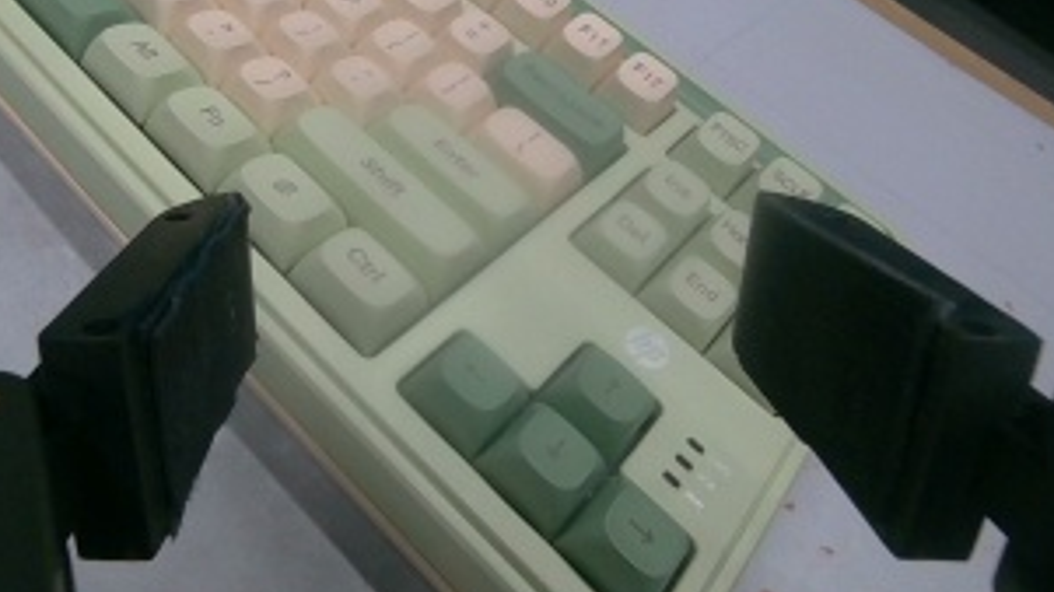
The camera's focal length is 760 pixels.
For the Ctrl key at (351, 278), is its width over 0.055 metres? True or false? false
Which of the Ctrl key at (351, 278) and the keyboard is at the greater distance from the camera? Use a full sentence. Checking the Ctrl key at (351, 278) against the keyboard, the farther from the camera turns out to be the keyboard.
